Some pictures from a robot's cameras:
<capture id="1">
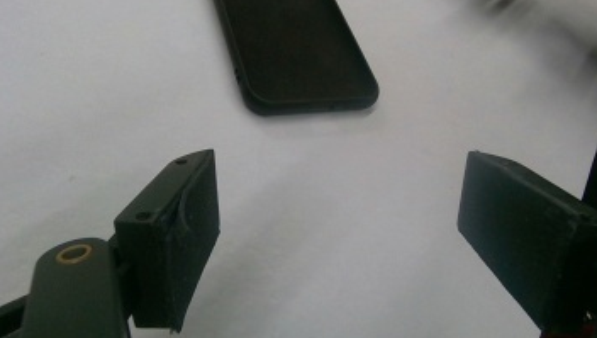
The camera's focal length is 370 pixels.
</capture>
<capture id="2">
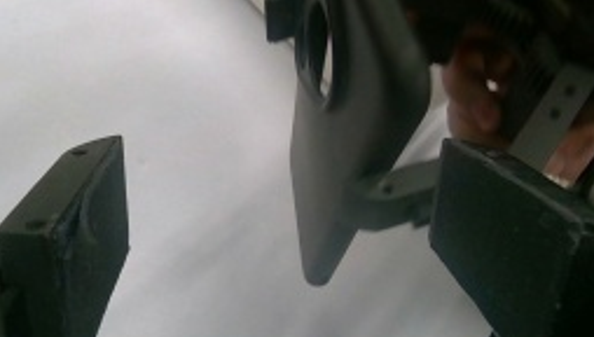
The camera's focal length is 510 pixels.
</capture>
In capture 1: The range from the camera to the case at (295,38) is 220 millimetres.
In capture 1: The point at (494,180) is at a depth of 90 millimetres.
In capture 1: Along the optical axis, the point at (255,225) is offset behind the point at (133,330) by 33 millimetres.
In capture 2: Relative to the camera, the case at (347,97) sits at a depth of 152 millimetres.
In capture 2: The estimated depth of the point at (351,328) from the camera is 326 millimetres.
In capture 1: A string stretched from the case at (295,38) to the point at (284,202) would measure 109 millimetres.
